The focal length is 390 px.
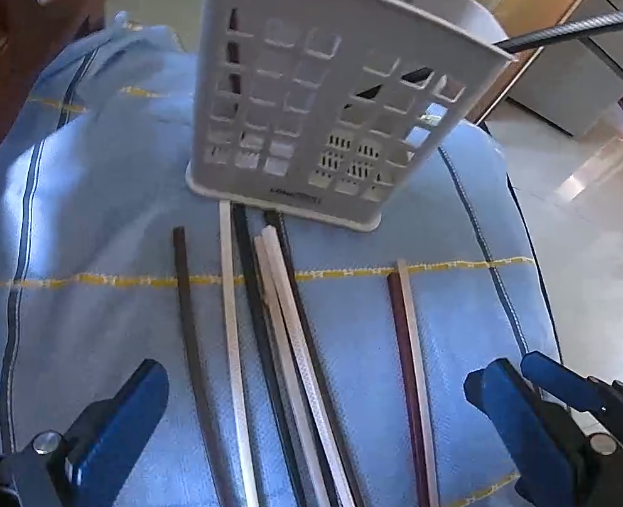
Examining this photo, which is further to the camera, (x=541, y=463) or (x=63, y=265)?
(x=63, y=265)

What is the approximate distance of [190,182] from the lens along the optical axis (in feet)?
0.722

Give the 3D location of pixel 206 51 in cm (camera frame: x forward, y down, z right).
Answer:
(14.1, -8.3, -4.4)

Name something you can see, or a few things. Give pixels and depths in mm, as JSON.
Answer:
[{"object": "blue cloth", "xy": [88, 240], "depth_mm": 194}, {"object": "lone dark chopstick", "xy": [199, 372], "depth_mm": 185}]

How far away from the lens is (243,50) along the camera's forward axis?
0.457 feet

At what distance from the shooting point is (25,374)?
0.148 metres

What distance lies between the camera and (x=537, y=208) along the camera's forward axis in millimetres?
1235

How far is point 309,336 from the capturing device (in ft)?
0.698

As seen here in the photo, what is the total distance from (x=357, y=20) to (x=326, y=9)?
1.2cm

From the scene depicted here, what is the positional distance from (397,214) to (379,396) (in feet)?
0.435

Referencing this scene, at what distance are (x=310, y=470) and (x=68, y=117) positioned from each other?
0.898ft

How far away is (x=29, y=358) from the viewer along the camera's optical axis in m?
0.153

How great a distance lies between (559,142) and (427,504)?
2012mm

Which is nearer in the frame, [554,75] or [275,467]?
[275,467]

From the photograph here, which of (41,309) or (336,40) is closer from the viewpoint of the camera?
(336,40)

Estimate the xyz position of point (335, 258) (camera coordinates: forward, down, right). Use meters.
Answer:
(0.246, 0.003, 0.015)

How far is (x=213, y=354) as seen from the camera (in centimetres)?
19.2

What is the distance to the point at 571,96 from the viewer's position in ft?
4.712
